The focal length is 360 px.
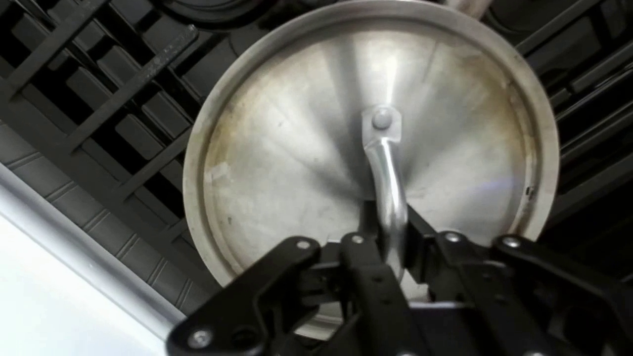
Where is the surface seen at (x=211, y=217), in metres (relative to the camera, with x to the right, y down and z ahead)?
(-0.058, 0.021, 0.198)

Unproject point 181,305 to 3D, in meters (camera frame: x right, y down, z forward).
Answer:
(-0.156, 0.145, 0.416)

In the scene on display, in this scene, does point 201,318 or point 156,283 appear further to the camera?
point 156,283

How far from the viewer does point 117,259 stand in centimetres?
38.3

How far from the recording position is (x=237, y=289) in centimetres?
9.9

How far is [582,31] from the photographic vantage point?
11.00 inches

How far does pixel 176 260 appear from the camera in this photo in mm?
311

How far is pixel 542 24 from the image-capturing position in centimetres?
27.9

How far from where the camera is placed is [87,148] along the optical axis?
0.28m

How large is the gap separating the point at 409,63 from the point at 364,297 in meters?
0.12

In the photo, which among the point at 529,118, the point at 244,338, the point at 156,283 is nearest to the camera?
the point at 244,338

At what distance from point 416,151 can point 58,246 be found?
337 millimetres

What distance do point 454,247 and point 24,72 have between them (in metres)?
0.29

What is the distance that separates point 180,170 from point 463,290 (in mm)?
260

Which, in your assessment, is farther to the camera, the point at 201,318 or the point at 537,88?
the point at 537,88

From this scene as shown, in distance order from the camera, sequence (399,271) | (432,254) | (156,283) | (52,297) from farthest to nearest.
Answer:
(156,283) > (52,297) > (399,271) > (432,254)

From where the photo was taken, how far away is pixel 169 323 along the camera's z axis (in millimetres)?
386

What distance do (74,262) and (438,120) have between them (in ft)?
1.13

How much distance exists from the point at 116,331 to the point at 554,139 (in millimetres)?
388

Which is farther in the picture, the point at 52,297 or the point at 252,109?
the point at 52,297

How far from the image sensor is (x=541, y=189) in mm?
188

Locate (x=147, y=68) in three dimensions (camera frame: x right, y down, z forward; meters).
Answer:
(-0.118, -0.077, 0.251)

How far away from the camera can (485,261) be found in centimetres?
10.7
